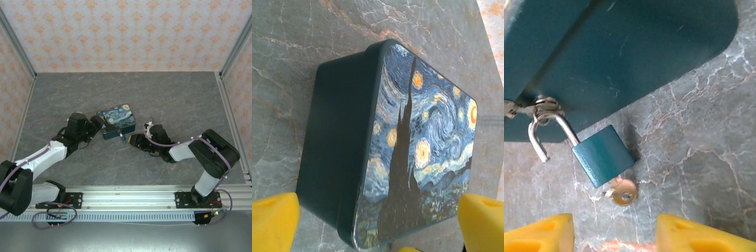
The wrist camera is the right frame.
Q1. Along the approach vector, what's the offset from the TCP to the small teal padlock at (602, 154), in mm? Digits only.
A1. 34

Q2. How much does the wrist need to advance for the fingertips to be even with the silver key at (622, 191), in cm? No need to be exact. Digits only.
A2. 3

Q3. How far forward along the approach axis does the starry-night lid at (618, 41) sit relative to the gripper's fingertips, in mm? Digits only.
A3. 17

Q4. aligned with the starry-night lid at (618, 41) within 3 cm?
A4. nope

